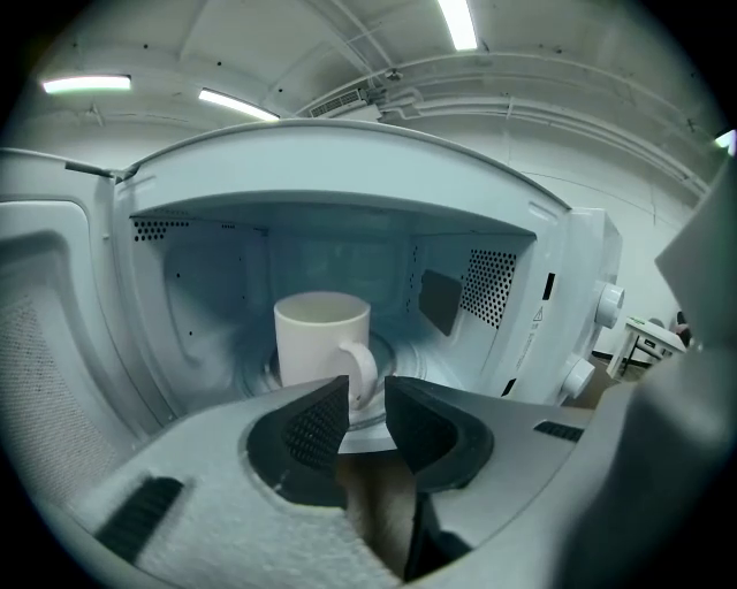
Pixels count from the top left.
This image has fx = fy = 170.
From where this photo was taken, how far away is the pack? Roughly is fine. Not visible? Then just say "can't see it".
can't see it
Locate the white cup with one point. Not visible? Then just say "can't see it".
<317, 339>
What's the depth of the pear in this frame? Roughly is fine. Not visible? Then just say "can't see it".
can't see it
